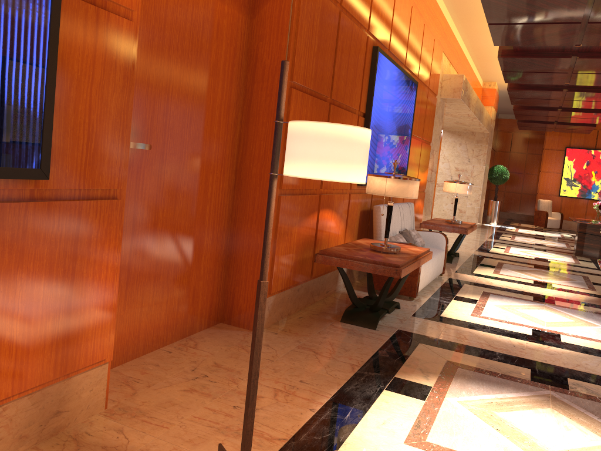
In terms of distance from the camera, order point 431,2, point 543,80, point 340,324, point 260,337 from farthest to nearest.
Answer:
point 543,80
point 431,2
point 340,324
point 260,337

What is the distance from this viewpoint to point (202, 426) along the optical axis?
2482 millimetres

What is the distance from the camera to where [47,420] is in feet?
7.31

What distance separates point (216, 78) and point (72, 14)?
5.25 feet

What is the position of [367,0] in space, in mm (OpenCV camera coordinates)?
(655, -1991, 5068)

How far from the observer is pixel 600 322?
5.34m

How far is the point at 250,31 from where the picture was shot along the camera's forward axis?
3.88 m

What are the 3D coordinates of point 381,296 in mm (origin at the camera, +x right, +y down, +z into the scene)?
(676, 767, 4359)

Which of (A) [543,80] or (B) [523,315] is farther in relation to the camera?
(A) [543,80]

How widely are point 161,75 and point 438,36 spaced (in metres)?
6.43

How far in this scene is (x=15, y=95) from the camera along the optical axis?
5.90 feet

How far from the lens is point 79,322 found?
2.26 m

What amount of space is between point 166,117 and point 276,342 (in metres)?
1.75

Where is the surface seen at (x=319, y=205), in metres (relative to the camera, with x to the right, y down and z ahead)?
(0.17, 0.00, 4.63)

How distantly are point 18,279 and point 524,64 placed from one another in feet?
27.6

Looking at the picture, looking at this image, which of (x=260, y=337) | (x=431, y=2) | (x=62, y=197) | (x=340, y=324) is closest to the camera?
(x=260, y=337)

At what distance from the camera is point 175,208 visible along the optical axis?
11.0 ft

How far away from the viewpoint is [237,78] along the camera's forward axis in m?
3.83

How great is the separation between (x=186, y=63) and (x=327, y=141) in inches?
73.8

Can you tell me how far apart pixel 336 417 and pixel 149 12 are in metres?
2.43

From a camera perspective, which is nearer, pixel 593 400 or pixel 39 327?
pixel 39 327

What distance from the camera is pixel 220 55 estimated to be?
3.59m

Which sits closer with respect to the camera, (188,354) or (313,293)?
(188,354)
